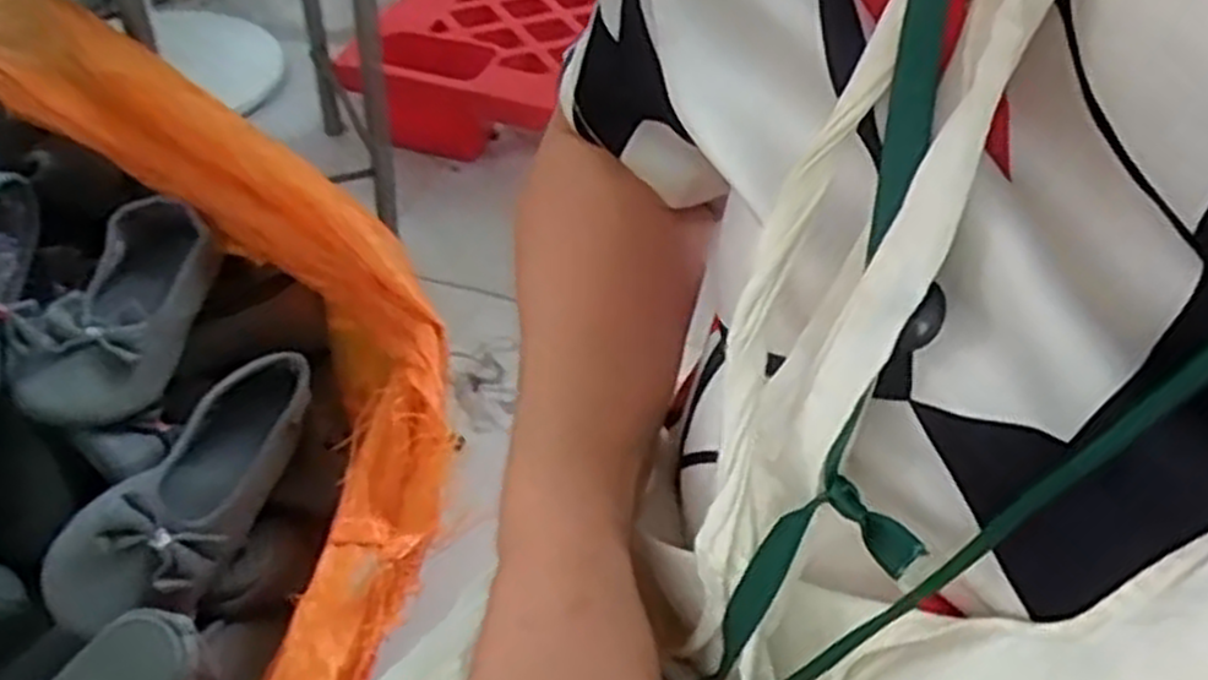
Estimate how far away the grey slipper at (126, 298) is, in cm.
75.2
